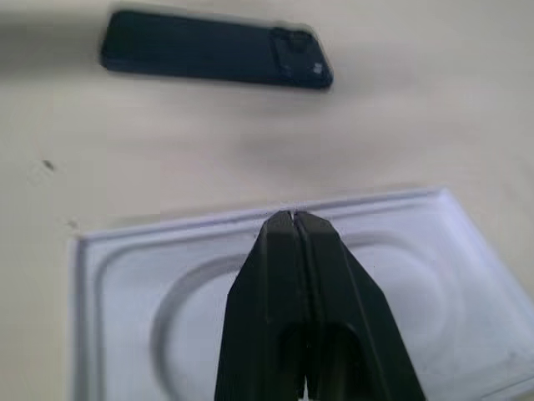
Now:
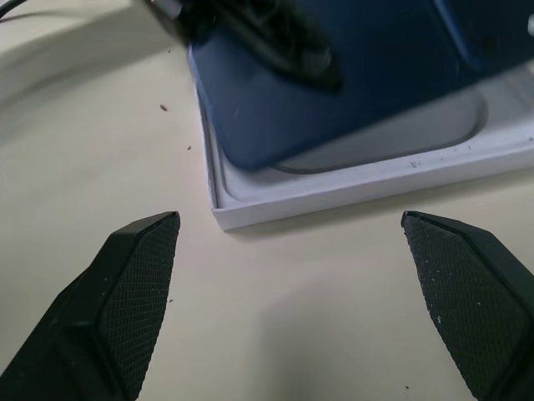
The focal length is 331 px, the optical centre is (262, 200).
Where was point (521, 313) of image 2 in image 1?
on the gripper
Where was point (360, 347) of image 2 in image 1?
out of view
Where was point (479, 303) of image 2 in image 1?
on the gripper
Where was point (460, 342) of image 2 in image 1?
on the gripper
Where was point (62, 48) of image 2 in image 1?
out of view
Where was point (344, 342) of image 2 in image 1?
out of view
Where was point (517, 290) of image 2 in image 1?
on the gripper
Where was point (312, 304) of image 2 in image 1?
out of view
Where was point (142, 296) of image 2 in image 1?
on the gripper
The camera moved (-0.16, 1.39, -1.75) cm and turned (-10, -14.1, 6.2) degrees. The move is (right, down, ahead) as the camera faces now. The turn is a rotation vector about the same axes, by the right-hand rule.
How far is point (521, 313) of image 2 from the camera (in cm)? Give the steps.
Same point in image 1: it moves with the camera, so can't triangulate
Estimated depth: about 5.8 cm
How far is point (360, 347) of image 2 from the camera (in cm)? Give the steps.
Same point in image 1: out of view, so can't triangulate
Estimated depth: about 12.5 cm
